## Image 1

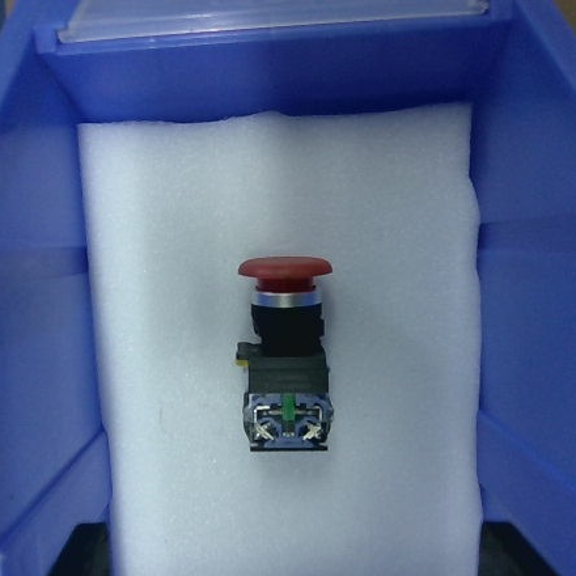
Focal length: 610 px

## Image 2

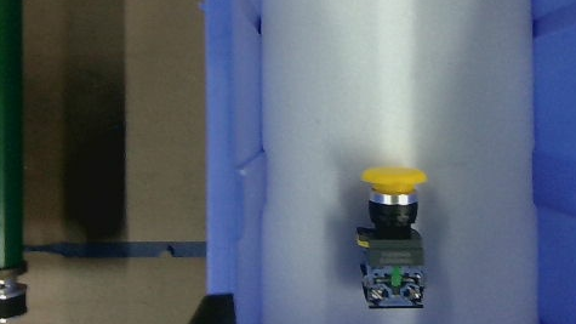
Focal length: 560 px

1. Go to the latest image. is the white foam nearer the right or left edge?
Right.
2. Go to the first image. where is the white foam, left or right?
Left.
